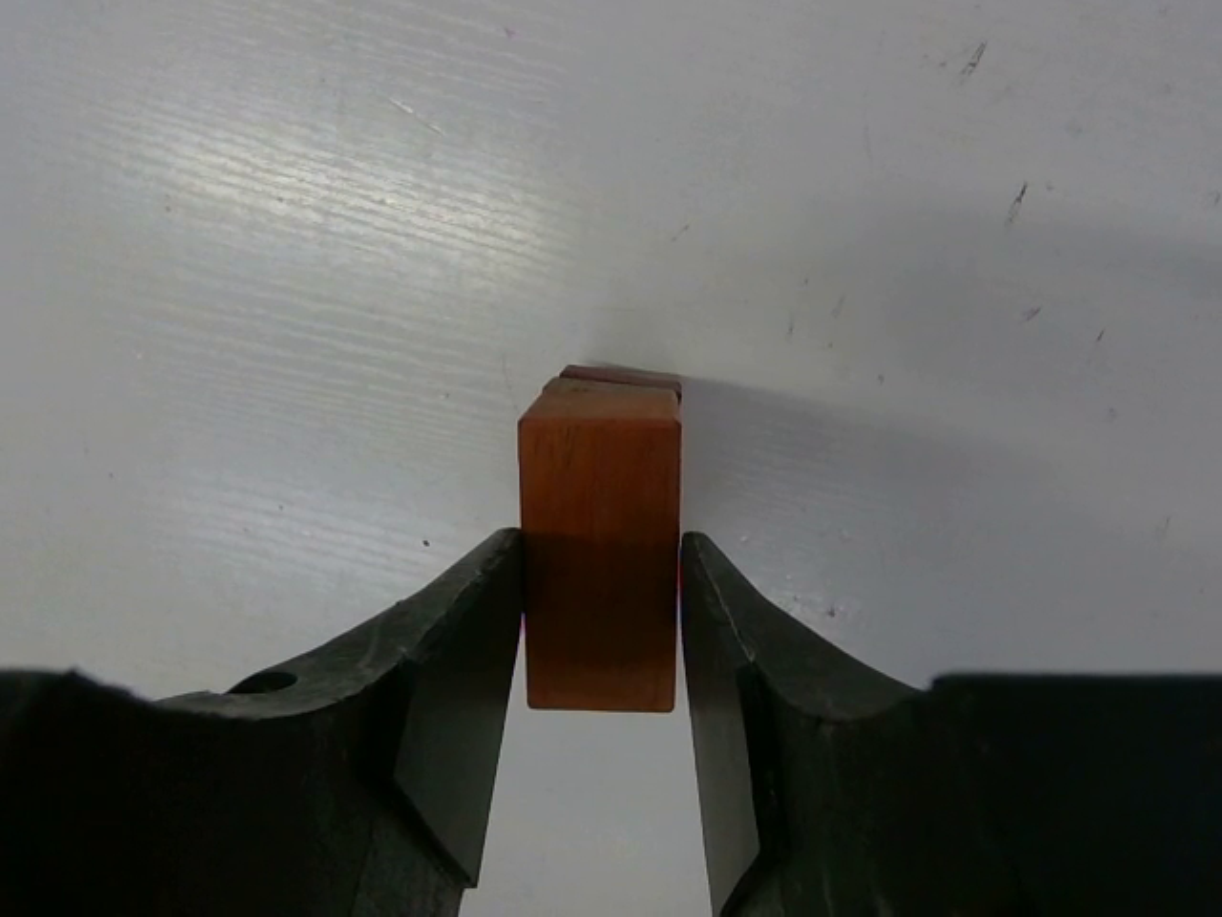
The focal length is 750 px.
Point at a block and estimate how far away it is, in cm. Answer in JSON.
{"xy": [600, 444], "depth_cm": 13.7}
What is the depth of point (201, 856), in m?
0.05
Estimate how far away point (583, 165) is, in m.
0.19
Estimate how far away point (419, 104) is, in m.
0.19
